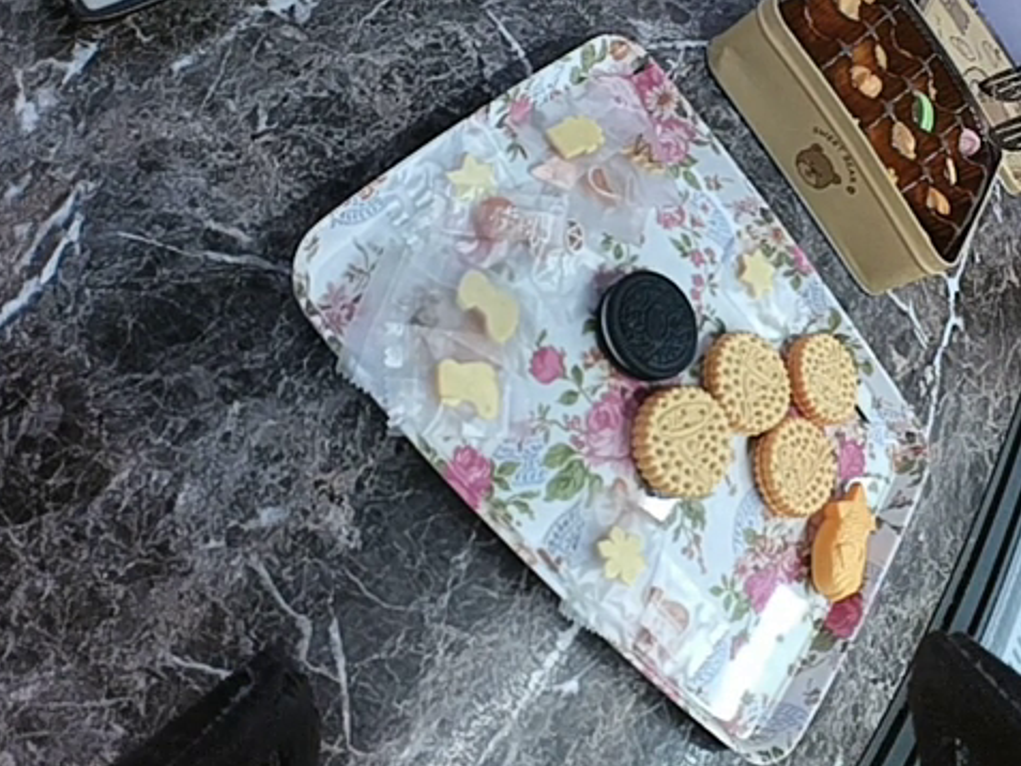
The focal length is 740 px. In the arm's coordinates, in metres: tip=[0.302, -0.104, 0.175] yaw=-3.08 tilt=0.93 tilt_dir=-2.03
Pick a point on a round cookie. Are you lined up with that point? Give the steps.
Round cookie: at (743, 369)
Where the gripper would land if lowered straight down: (348, 609)
Error right in the picture ≈ 0.166 m
Error up in the picture ≈ 0.102 m
Picture right, in the arm's axes = (cos(yaw), sin(yaw)) = (cos(-3.08), sin(-3.08)) = (-0.998, -0.062)
Picture up, in the arm's axes = (-sin(yaw), cos(yaw)) = (0.062, -0.998)
Move = error right · picture right + error up · picture up = 0.166 · (-0.998, -0.062) + 0.102 · (0.062, -0.998) = (-0.159, -0.112) m
Goal = tip + move = (0.302, -0.104) + (-0.159, -0.112) = (0.143, -0.216) m
Distance to move = √((-0.159)² + (-0.112)²) = 0.194 m
Lined up (within 0.02 m)? 0.194 ≥ 0.02, so no
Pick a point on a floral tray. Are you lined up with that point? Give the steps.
Floral tray: at (726, 625)
Where the gripper would land if lowered straight down: (348, 609)
Error right in the picture ≈ 0.162 m
Error up in the picture ≈ -0.012 m
Picture right, in the arm's axes = (cos(yaw), sin(yaw)) = (cos(-3.08), sin(-3.08)) = (-0.998, -0.062)
Picture up, in the arm's axes = (-sin(yaw), cos(yaw)) = (0.062, -0.998)
Move = error right · picture right + error up · picture up = 0.162 · (-0.998, -0.062) + (-0.012) · (0.062, -0.998) = (-0.162, 0.002) m
Goal = tip + move = (0.302, -0.104) + (-0.162, 0.002) = (0.140, -0.102) m
Distance to move = √((-0.162)² + 0.002²) = 0.162 m
Lined up (within 0.02 m)? 0.162 ≥ 0.02, so no
